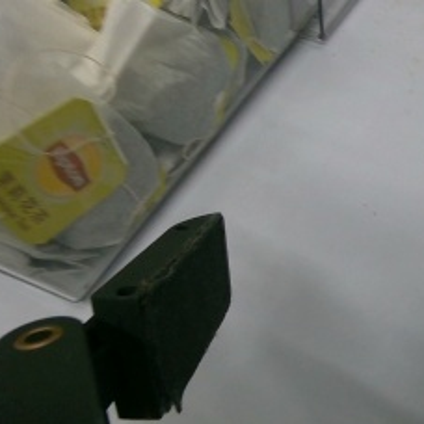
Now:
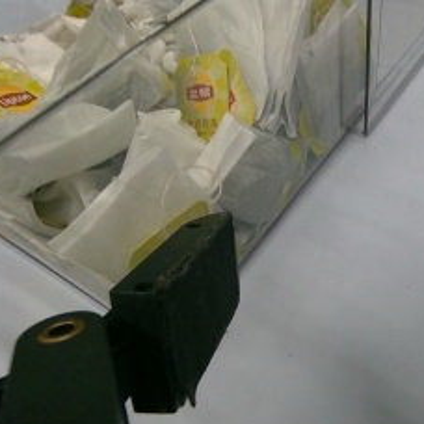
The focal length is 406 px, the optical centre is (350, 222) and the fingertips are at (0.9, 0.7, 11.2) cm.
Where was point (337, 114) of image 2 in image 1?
[284, 11]
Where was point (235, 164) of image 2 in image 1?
[132, 54]
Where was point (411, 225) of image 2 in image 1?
[380, 143]
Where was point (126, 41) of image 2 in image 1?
out of view
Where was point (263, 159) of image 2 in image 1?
[181, 56]
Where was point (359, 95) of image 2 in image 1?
out of view
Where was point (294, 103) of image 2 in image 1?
out of view
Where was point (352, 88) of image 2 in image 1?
out of view
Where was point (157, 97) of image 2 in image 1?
out of view
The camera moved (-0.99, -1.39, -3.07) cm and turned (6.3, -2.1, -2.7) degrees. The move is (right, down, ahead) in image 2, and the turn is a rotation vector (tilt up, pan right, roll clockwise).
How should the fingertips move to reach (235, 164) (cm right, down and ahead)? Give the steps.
In image 1: (132, 54)
Lens distortion: small
Corrected for the turn = (132, 54) rotated by (-6.3, 2.1, 2.7) degrees = (165, 98)
Shift in x = 165 - 235 = -70 px
Pixels from centre = 165 - 350 = -185 px
Depth = (focal length * move right - pixels from centre * move ahead) / shift = (406 * (-0.99) - (-185) * (-3.07)) / (-70) = (-401.94 - 567.95) / (-70) = -969.89 / (-70) = 13.9 cm
Right of the camera = (x - centre x) * depth / focal length = (235 - 350) * 13.9 / 406 = -3.9 cm
Down from the camera = (y - centre y) * depth / focal length = (164 - 222) * 13.9 / 406 = -2.0 cm
From the fingertips = (right, down, depth) - fingertips = (-3.9, -2.0, 13.9) - (0.9, 0.7, 11.2) = (-4.8, -2.7, 2.7) cm
Between the fingers? no
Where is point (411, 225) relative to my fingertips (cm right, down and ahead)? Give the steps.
In image 1: (380, 143)
Lens distortion: small
Corrected for the turn = (380, 143) rotated by (-6.3, 2.1, 2.7) degrees = (397, 190)
Shift in y = 190 - 225 = -35 px
Pixels from centre = 190 - 222 = -32 px
Depth = (focal length * move down - pixels from centre * move ahead) / shift = (406 * (-1.39) - (-32) * (-3.07)) / (-35) = (-564.34 - 98.24) / (-35) = -662.58 / (-35) = 18.9 cm
Right of the camera = (x - centre x) * depth / focal length = (411 - 350) * 18.9 / 406 = 2.8 cm
Down from the camera = (y - centre y) * depth / focal length = (225 - 222) * 18.9 / 406 = 0.1 cm
From the fingertips = (right, down, depth) - fingertips = (2.8, 0.1, 18.9) - (0.9, 0.7, 11.2) = (1.9, -0.6, 7.7) cm
Between the fingers? no
